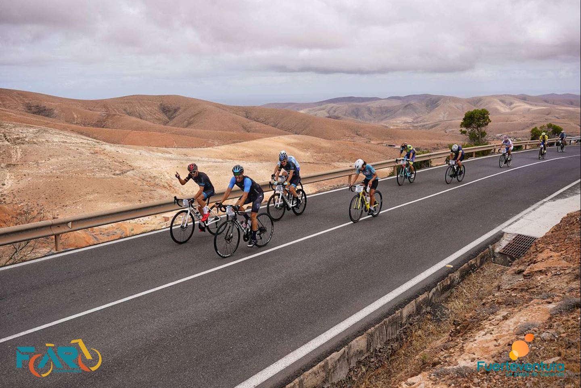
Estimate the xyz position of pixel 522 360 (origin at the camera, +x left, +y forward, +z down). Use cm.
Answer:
(-241, 406, 173)

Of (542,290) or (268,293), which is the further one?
(268,293)

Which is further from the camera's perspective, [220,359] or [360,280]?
[360,280]

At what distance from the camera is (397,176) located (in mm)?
17234

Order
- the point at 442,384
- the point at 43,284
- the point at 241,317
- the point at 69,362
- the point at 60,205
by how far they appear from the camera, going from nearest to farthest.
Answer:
the point at 442,384 < the point at 69,362 < the point at 241,317 < the point at 43,284 < the point at 60,205

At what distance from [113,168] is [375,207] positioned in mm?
13895

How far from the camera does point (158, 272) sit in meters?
7.88

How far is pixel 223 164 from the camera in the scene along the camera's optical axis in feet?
82.7

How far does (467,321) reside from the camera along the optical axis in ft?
18.4

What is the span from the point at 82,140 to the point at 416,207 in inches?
931

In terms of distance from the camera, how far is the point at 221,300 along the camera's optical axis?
21.9ft

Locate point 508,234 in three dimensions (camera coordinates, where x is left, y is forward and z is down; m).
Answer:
(-5.54, 9.92, 1.04)

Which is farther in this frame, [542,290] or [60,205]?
[60,205]

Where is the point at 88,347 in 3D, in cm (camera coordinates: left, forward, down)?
(280, 540, 212)

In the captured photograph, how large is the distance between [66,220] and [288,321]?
6.56 meters

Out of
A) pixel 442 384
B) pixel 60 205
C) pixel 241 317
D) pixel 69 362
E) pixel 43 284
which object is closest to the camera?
pixel 442 384

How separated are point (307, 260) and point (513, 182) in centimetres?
1369

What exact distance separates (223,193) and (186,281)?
5.24 m

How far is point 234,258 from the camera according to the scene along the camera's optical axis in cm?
871

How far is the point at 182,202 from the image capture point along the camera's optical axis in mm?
10664

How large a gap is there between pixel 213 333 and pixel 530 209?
1134 centimetres

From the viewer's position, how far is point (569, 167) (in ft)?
74.9

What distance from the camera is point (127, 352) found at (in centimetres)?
525
